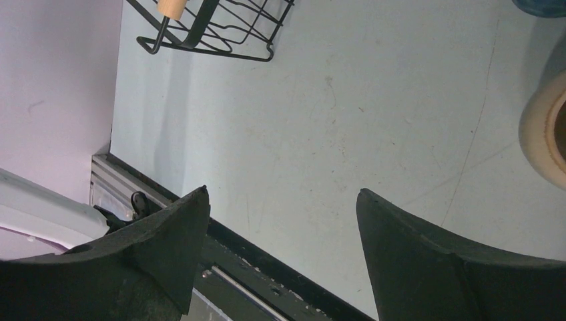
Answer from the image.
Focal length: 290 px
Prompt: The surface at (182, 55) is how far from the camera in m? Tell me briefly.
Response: 0.50 meters or so.

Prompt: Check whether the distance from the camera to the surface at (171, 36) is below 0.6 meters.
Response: Yes.

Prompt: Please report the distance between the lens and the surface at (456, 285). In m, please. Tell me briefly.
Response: The camera is 0.06 meters from the surface at (456, 285).

